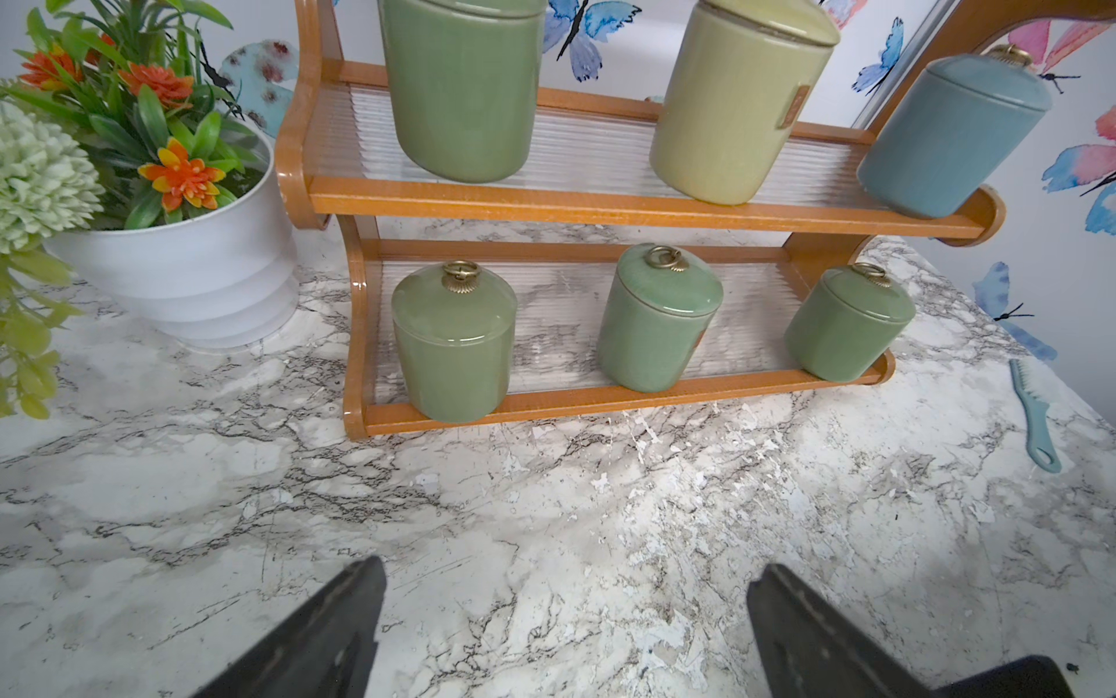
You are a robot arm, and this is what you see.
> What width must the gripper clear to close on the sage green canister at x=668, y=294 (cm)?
7.2 centimetres
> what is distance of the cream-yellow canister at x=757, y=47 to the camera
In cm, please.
19.0 centimetres
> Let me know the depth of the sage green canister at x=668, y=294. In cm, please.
26.5 centimetres
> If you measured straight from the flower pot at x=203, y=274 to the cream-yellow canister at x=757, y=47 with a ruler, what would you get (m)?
0.328 metres
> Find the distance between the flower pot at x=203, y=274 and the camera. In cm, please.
23.5 centimetres
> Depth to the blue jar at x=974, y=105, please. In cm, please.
24.3 centimetres
